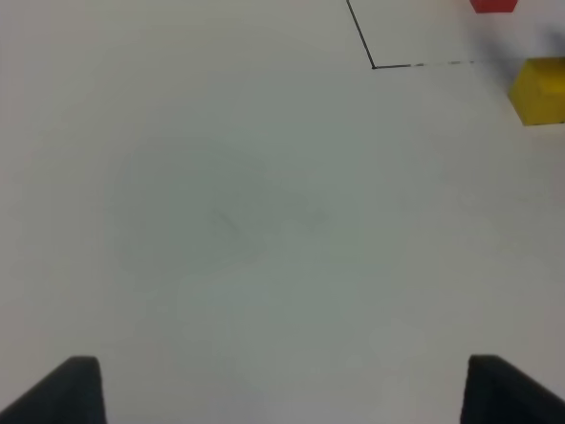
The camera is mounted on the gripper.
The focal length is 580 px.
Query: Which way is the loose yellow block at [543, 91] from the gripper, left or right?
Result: right
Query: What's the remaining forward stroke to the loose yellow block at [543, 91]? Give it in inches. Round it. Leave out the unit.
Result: 15
